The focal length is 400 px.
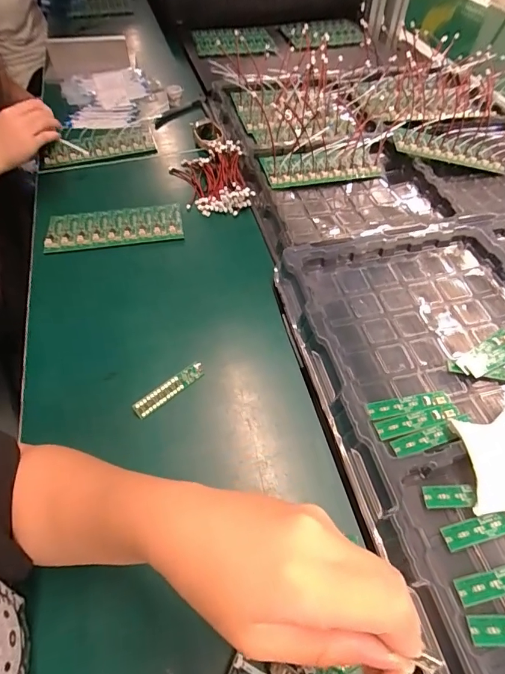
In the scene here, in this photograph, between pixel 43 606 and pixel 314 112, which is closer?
pixel 43 606

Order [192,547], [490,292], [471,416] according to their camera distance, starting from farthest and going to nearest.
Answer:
1. [490,292]
2. [471,416]
3. [192,547]

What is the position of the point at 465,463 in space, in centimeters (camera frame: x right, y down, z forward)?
(18.7, 11.1, 34.9)

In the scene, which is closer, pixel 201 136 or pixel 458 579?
pixel 458 579

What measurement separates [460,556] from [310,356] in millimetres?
218

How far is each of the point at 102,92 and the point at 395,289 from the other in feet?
2.39

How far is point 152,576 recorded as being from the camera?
0.33 m

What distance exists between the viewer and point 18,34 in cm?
115.1

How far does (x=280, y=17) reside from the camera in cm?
113.7

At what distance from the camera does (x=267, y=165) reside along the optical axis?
662mm

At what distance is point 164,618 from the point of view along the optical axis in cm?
32.4

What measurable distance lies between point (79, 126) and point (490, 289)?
2.557ft

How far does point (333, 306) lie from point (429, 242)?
0.17 m

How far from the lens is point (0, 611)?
0.784 feet

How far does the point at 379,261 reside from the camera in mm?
516

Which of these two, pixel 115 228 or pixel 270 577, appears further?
pixel 115 228

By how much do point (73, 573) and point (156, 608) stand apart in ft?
0.24

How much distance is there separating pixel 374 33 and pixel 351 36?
8.6cm

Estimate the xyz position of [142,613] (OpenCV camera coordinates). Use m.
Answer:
(-0.090, 0.226, 0.325)

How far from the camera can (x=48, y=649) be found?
304 millimetres

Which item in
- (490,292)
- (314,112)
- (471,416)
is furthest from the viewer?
(314,112)

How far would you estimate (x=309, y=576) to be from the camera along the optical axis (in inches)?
5.93

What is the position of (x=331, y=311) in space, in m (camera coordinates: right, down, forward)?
(0.094, -0.030, 0.470)
